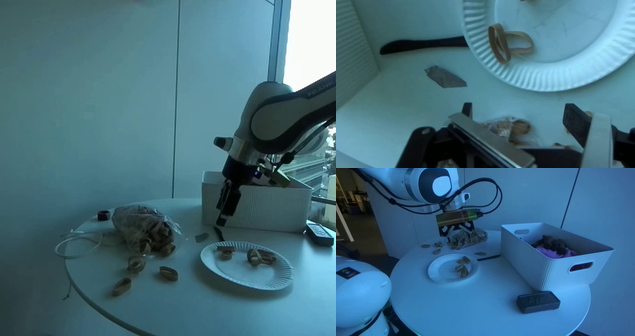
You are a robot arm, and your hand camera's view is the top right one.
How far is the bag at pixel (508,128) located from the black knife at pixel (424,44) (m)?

0.199 metres

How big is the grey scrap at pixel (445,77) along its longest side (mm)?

65 millimetres

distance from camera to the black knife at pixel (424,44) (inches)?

10.3 inches

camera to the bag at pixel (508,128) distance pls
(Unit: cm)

30.7 centimetres

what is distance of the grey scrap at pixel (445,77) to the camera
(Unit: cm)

29.7 centimetres

